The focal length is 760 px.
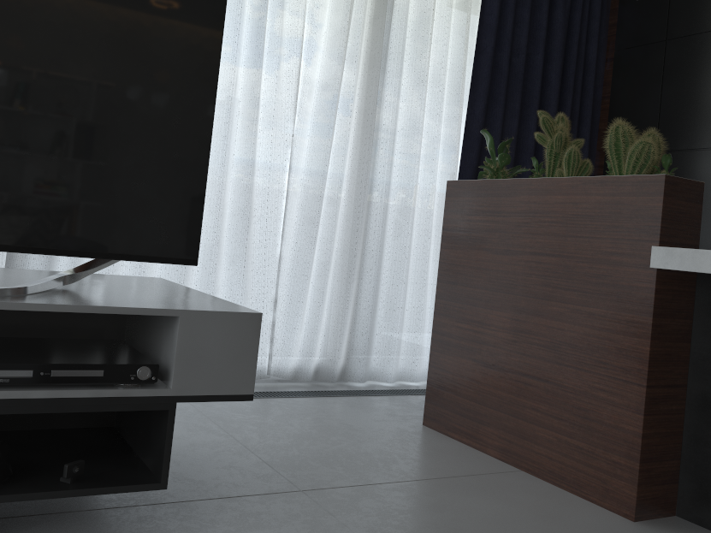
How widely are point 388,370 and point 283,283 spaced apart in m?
0.71

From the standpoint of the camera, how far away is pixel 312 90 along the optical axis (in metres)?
3.48

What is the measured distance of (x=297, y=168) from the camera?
3441 millimetres

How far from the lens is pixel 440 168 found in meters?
3.86

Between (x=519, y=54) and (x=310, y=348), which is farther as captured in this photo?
(x=519, y=54)

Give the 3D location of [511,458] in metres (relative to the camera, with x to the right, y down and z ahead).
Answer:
(0.52, 0.64, 2.54)

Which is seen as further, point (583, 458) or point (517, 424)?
point (517, 424)

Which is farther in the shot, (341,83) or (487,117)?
(487,117)

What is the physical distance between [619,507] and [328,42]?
7.73ft

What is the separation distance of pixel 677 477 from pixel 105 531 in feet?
5.05

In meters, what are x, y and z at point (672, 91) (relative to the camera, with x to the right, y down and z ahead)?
(1.66, -0.92, 3.86)

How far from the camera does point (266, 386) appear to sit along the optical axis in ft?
11.3

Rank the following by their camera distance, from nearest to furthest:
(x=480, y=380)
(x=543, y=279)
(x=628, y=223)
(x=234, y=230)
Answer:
(x=628, y=223), (x=543, y=279), (x=480, y=380), (x=234, y=230)

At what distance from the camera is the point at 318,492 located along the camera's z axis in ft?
6.91

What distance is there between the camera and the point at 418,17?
370 cm

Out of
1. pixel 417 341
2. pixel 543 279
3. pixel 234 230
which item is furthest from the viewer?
pixel 417 341

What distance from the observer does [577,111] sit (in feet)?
13.7

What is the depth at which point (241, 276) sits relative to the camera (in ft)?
10.9

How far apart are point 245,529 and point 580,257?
1.26 meters

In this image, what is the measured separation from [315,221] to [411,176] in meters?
0.57

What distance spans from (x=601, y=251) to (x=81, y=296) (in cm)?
146

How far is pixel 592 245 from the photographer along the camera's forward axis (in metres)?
2.29

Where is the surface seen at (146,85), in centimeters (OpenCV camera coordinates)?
(-49, -43, 179)
